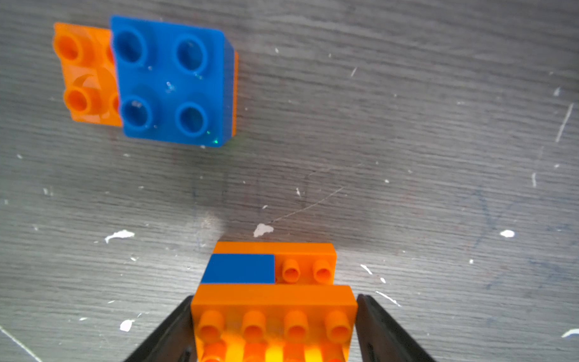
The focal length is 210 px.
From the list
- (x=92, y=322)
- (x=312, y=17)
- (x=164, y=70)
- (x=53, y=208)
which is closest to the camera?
(x=164, y=70)

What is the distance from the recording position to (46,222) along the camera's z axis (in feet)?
0.347

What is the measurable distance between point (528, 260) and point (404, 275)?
0.071 meters

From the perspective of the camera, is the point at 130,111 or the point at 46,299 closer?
the point at 130,111

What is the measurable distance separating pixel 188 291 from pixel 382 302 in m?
0.115

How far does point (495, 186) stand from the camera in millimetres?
108

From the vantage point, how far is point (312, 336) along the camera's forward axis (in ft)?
0.267

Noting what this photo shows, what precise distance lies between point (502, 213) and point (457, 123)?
56mm

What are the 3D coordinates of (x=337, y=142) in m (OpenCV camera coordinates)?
(0.022, -0.017, 0.099)

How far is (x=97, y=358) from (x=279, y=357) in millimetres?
138

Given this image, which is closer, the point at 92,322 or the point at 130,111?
the point at 130,111

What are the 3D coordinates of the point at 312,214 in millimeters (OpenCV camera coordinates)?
(12, 16, 109)

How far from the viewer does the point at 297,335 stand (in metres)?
0.079

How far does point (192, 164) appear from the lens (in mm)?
100

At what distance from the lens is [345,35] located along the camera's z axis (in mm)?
86

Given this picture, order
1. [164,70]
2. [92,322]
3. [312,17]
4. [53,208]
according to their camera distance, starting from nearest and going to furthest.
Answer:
1. [164,70]
2. [312,17]
3. [53,208]
4. [92,322]

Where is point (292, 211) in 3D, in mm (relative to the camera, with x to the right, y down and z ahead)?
(2, 14, 108)

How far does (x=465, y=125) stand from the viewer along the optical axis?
0.322 ft

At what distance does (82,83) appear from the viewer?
0.078 meters

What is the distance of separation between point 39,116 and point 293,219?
0.397ft

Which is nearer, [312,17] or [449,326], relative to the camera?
[312,17]

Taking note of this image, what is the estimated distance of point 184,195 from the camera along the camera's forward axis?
10.4cm

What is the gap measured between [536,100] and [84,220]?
22.0cm
